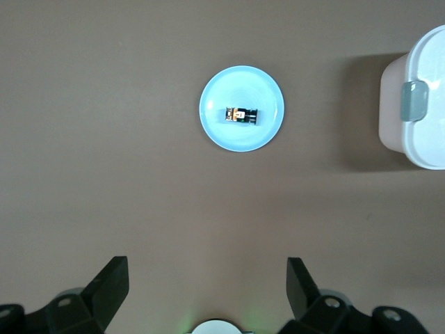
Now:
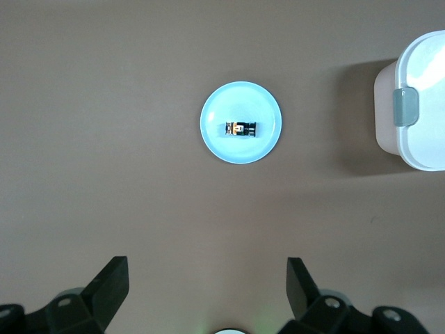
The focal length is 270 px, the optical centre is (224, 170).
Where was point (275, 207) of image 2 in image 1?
[271, 199]
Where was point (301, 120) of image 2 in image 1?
[304, 111]
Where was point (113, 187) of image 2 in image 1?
[105, 169]
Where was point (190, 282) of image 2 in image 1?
[180, 270]
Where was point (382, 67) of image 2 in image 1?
[390, 61]
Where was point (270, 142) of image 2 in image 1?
[271, 131]
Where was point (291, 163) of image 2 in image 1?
[291, 155]
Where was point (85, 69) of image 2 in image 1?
[80, 42]
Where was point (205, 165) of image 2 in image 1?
[202, 151]
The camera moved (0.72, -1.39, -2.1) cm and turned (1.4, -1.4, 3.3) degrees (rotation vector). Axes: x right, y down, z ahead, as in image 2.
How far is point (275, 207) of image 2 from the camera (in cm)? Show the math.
Same point in image 1: (271, 199)
Lens distortion: small
Corrected for the turn = (271, 199) rotated by (-1.4, 1.4, -3.3) degrees = (280, 203)
Shift in x = 280 − 275 = 5 px, too small to triangulate
Depth by eye ≈ 65.9 cm
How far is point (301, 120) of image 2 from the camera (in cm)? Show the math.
Same point in image 1: (304, 111)
Lens distortion: small
Corrected for the turn = (304, 111) rotated by (-1.4, 1.4, -3.3) degrees = (307, 113)
Shift in y = 113 − 120 = -7 px, too small to triangulate
Depth by eye ≈ 62.6 cm
